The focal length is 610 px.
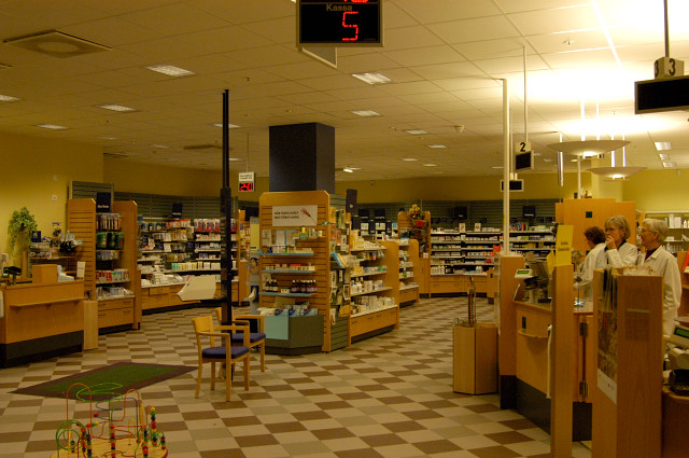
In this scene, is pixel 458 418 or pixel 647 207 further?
pixel 647 207

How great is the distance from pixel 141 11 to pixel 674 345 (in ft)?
16.5

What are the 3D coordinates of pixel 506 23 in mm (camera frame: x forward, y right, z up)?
(5852, 1546, 1962)

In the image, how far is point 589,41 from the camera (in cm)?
641

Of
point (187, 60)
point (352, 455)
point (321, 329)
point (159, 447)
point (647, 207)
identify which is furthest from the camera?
point (647, 207)

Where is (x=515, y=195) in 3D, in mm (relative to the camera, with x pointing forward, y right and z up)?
(20656, 5748, 1124)

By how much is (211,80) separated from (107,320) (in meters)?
5.63

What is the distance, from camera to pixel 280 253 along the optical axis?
9.53 m

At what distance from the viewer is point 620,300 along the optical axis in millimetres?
3020

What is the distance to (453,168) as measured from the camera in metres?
19.2

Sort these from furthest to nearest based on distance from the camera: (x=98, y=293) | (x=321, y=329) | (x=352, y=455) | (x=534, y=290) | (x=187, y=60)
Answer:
(x=98, y=293) → (x=321, y=329) → (x=187, y=60) → (x=534, y=290) → (x=352, y=455)

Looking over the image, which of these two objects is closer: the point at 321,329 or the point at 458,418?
the point at 458,418

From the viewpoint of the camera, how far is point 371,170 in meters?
20.0

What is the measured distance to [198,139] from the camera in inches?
519

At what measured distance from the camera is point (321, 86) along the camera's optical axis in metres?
8.38

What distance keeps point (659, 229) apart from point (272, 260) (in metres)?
5.75

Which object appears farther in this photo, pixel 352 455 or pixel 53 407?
pixel 53 407

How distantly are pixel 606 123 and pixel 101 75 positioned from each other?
341 inches

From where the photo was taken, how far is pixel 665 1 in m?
4.99

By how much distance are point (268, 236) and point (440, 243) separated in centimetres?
957

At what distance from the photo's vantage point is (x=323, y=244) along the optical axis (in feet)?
31.2

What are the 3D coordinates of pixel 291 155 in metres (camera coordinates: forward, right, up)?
(10.83, -0.94, 1.29)

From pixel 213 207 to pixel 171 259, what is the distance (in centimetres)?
302
